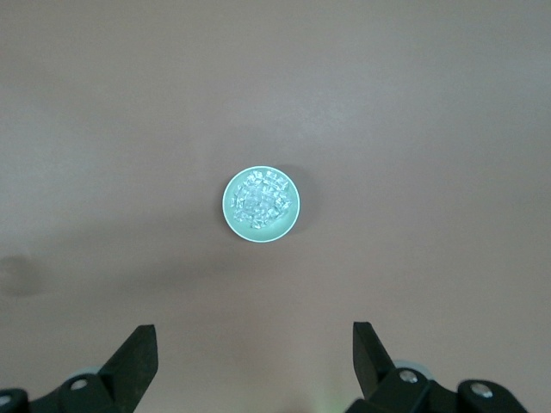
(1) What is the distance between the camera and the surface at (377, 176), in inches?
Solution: 24.9 inches.
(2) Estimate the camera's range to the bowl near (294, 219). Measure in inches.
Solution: 23.5 inches.
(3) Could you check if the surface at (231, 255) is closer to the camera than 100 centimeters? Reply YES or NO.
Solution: YES.
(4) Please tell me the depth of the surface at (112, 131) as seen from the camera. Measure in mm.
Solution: 607 millimeters.
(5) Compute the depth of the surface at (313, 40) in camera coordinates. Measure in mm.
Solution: 591 millimeters.
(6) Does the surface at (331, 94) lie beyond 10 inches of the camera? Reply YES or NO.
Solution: YES.
